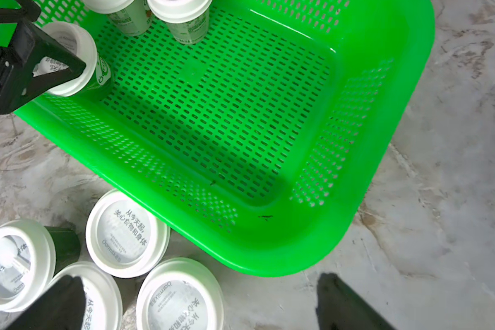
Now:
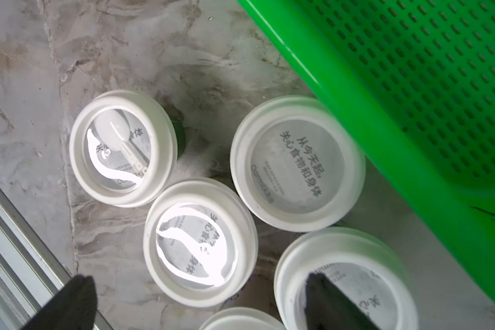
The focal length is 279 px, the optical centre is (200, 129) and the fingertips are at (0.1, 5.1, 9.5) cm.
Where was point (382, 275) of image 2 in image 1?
[190, 282]
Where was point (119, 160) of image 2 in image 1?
[13, 273]
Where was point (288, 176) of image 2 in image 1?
[126, 239]
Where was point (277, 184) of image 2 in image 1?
[121, 247]
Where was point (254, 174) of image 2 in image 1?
[105, 246]
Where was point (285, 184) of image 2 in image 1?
[125, 244]
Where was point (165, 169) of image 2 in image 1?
[46, 265]
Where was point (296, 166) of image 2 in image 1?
[129, 230]
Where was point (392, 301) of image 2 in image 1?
[202, 297]
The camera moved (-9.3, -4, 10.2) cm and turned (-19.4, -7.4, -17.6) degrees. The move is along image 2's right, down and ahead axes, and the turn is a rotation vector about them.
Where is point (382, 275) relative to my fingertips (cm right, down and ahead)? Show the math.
Same point in image 1: (190, 282)
Lens distortion: small
Corrected for the turn = (190, 282) rotated by (19.4, 7.4, 17.6) degrees = (198, 172)
Shift in x = 198 - 382 = -184 px
Pixels from centre = 198 - 200 = -2 px
Depth = (focal length * move right - pixels from centre * move ahead) / shift = (279 * (-9.3) - (-2) * 10.2) / (-184) = (-2594.7 - (-20.4)) / (-184) = -2574.3 / (-184) = 14.0 cm
Right of the camera ~ 9.2 cm
Down from the camera ~ 6.9 cm
Offset = (right, down, depth) - fingertips = (9.2, 6.9, 14.0) - (0.1, 5.1, 9.5) = (9.1, 1.8, 4.5) cm
If I closed now, would that point be between the fingertips? no
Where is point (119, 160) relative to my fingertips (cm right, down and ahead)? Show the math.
Same point in image 1: (13, 273)
Lens distortion: small
Corrected for the turn = (13, 273) rotated by (19.4, 7.4, 17.6) degrees = (56, 116)
Shift in x = 56 - 119 = -63 px
Pixels from centre = 56 - 200 = -144 px
Depth = (focal length * move right - pixels from centre * move ahead) / shift = (279 * (-9.3) - (-144) * 10.2) / (-63) = (-2594.7 - (-1468.8)) / (-63) = -1125.9 / (-63) = 17.9 cm
Right of the camera ~ -5.2 cm
Down from the camera ~ 1.8 cm
Offset = (right, down, depth) - fingertips = (-5.2, 1.8, 17.9) - (0.1, 5.1, 9.5) = (-5.3, -3.3, 8.4) cm
If I closed now, would that point be between the fingertips? no
